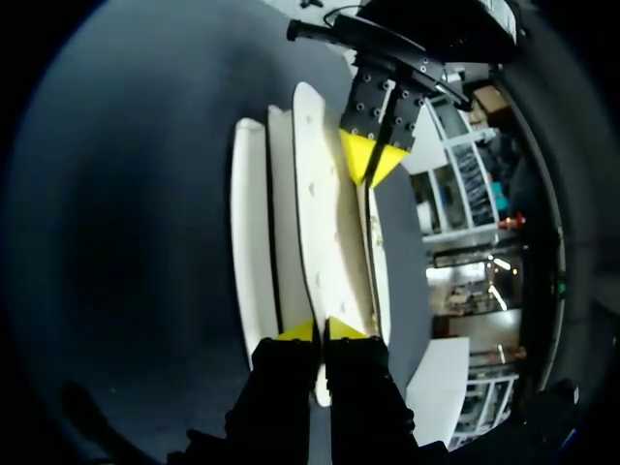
Estimate how far from the lens pixel (396, 263) is.
37.5 cm

What's the depth to pixel (468, 163)?
197.6 cm

How much distance separates the camera from pixel (315, 268)?
10.7 cm

need distance pixel (329, 212) to pixel (267, 167)
6.9 cm

How far apart are pixel (396, 263) and pixel (427, 203) in real space, point to point?
230.7 cm

Looking at this photo, is pixel (201, 115) or pixel (427, 203) farther from where the picture was taken?
pixel (427, 203)

